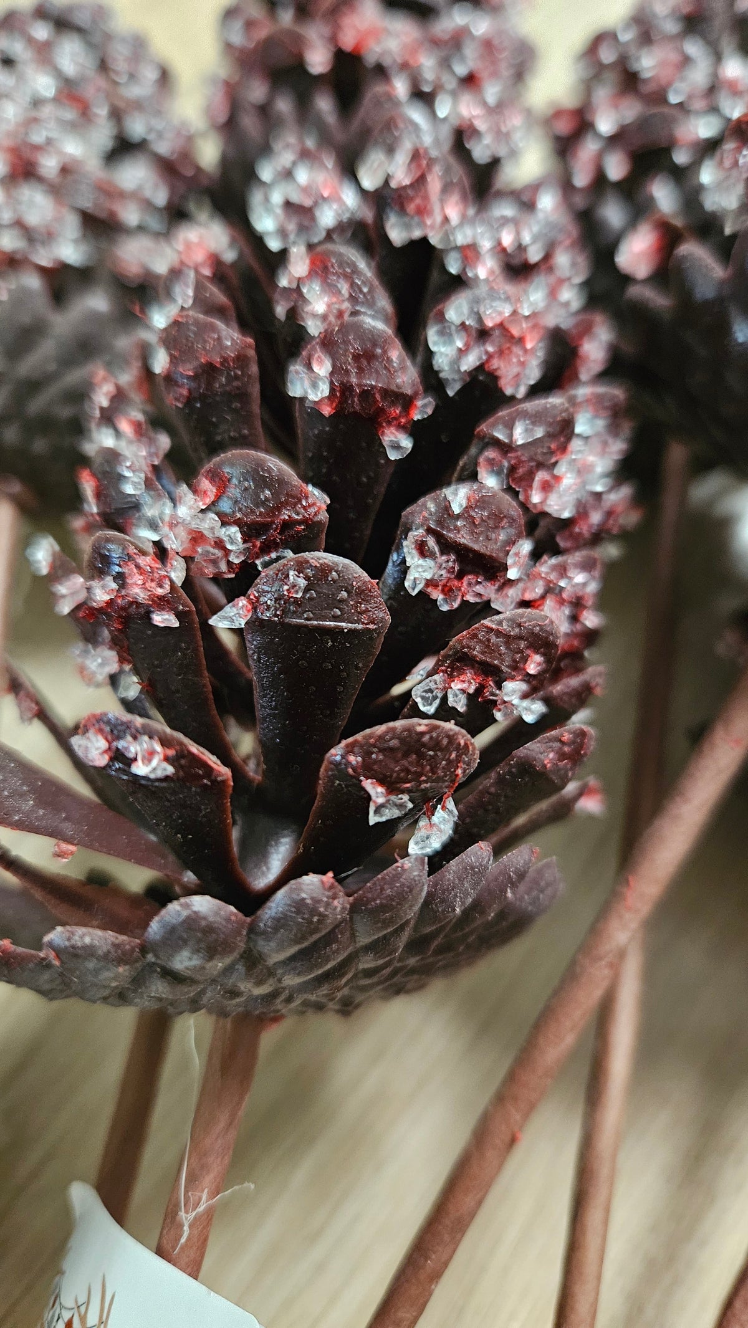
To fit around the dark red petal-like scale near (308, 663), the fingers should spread one centimetre.
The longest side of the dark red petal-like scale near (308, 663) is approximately two centimetres.
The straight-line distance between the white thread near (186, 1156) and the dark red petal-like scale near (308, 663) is five centimetres.
